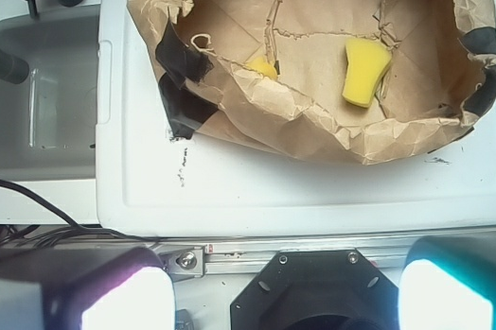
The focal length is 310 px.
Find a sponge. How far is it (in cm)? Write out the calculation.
Pixel: (365, 72)
Endpoints: (364, 107), (369, 39)
Apparent size = √((369 - 364)² + (107 - 39)²) = 68 px
True size ≈ 5.9 cm
Depth = focal length × true size / apparent size = 310 × 5.9 / 68 = 26.9 cm
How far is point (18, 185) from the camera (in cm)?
30.3
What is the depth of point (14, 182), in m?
0.30
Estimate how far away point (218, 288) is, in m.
0.29
